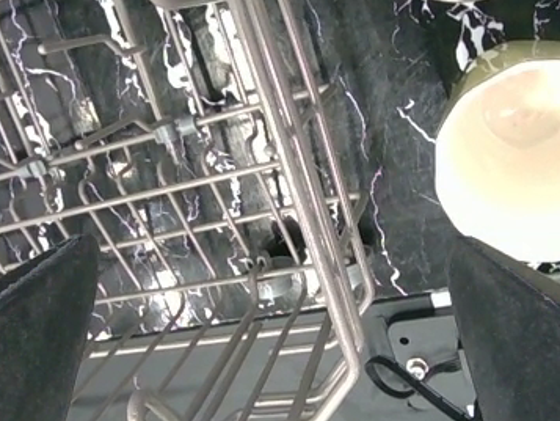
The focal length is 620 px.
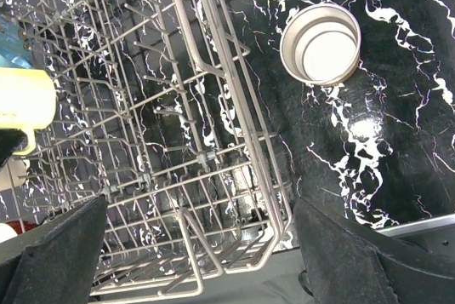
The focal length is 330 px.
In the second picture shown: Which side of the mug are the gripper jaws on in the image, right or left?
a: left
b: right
b

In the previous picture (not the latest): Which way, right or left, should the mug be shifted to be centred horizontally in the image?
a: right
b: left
b

